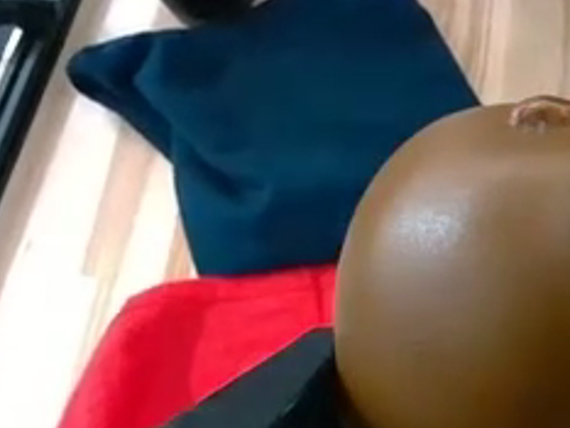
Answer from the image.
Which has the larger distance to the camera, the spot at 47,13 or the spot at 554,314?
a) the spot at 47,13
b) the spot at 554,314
a
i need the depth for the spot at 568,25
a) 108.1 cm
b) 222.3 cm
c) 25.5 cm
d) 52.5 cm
d
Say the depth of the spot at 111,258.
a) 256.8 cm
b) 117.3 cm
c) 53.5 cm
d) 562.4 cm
c
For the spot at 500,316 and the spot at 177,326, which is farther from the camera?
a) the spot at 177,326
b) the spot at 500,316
a
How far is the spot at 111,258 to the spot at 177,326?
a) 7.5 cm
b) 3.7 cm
a
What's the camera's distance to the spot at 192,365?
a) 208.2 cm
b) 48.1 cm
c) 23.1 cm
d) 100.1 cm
b
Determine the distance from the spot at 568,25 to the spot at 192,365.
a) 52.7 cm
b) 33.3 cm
b
